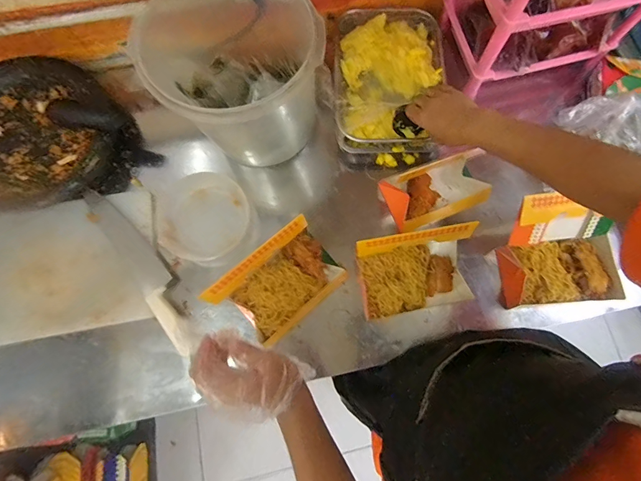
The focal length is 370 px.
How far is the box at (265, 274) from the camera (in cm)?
57.3
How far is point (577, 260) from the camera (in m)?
0.55
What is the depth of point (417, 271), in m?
0.54
